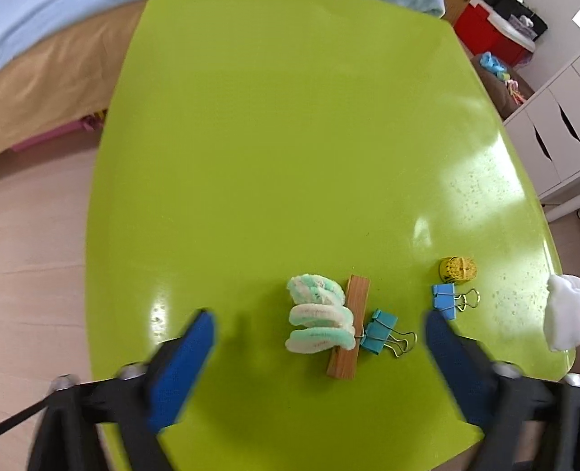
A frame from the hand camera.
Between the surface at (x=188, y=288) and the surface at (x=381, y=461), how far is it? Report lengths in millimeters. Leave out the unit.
166
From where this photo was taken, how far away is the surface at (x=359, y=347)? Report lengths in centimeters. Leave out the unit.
14.5
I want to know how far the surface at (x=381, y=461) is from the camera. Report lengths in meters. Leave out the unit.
0.130
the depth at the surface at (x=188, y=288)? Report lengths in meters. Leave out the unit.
0.154
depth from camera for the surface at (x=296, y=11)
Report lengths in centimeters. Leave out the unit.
26.4
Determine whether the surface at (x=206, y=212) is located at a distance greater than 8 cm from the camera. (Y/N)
Y
